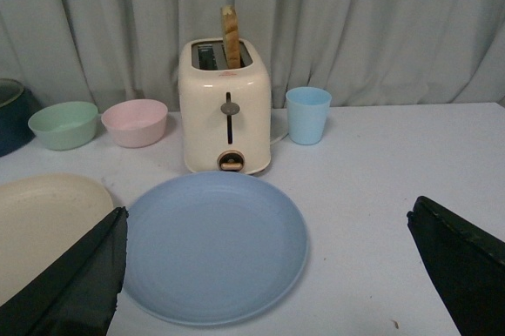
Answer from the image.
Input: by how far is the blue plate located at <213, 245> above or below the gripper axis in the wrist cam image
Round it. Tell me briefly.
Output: Moving 0.26 meters down aligns it.
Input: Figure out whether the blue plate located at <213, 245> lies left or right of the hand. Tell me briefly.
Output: From what I can see, left.
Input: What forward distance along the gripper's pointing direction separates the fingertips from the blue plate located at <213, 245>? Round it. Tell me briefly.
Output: Around 0.22 meters to go.
